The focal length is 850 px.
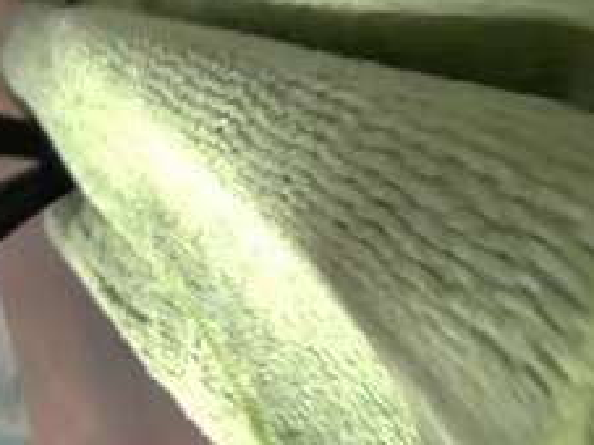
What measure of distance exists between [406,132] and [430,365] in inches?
0.93

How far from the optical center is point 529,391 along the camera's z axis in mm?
68

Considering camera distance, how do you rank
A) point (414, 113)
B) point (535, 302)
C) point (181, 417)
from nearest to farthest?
point (535, 302) → point (414, 113) → point (181, 417)

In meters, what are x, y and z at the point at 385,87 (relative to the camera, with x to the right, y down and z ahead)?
(0.010, -0.015, 0.096)

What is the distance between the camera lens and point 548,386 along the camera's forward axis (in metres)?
0.07

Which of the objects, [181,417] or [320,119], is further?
[181,417]

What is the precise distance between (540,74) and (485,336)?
0.03m

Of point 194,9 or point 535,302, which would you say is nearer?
point 535,302

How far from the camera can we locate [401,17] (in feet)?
0.35

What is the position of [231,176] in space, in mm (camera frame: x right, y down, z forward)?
(-9, -6, 117)

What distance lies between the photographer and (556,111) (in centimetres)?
7.8

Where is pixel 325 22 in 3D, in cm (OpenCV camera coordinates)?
(0.4, -3.0, 12.5)

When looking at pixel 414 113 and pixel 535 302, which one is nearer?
pixel 535 302

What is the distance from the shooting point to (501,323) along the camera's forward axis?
7.1 centimetres

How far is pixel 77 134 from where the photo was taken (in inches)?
8.21

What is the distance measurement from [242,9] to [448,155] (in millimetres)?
81

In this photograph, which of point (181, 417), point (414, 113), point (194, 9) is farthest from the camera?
point (181, 417)

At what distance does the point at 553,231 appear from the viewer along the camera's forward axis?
0.07 meters

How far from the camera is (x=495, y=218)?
7.3 cm

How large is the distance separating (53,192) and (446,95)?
0.782 feet

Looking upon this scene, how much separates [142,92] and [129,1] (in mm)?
75

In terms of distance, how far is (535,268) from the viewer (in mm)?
68
